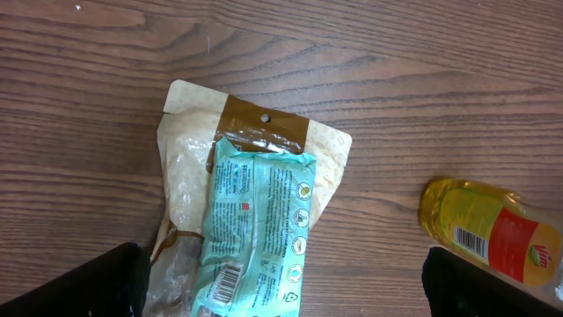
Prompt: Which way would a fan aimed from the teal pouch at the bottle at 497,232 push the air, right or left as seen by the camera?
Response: right

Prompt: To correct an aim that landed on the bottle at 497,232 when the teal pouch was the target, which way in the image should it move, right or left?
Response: left

